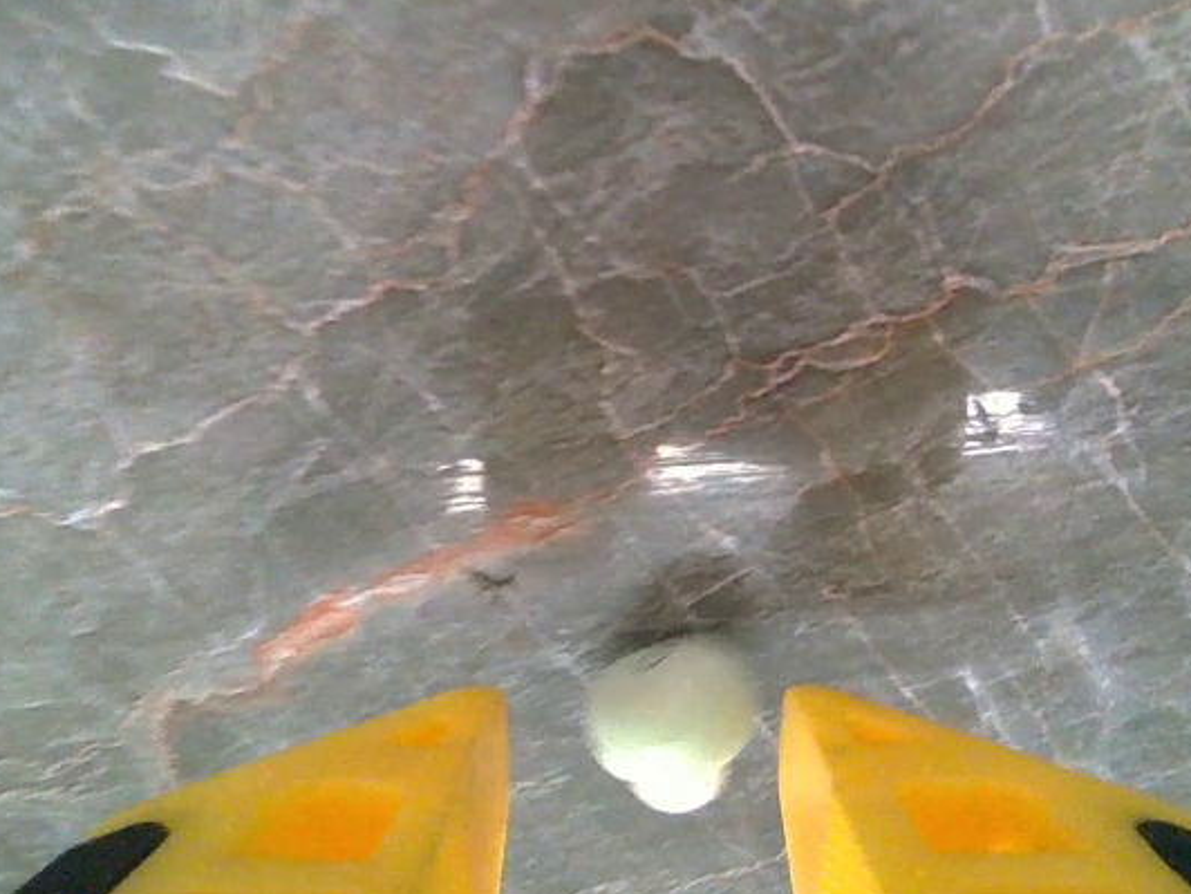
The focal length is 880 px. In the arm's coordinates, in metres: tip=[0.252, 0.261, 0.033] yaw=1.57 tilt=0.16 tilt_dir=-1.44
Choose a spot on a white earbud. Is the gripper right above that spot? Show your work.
White earbud: pixel (672, 720)
Where the gripper would land: (658, 667)
Error right in the picture ≈ 0.003 m
Error up in the picture ≈ -0.004 m
Picture right, in the arm's axes = (cos(yaw), sin(yaw)) = (cos(1.57), sin(1.57)) = (0.001, 1.000)
Picture up, in the arm's axes = (-sin(yaw), cos(yaw)) = (-1.000, 0.001)
Move = error right * picture right + error up * picture up = 0.003 * (0.001, 1.000) + (-0.004) * (-1.000, 0.001) = (0.004, 0.003) m
New position = tip + move = (0.252, 0.261) + (0.004, 0.003) = (0.256, 0.264) m
Length of the move = sqrt(0.004^2 + 0.003^2) = 0.005 m
Lined up (within 0.02 m)? 0.005 < 0.02, so yes
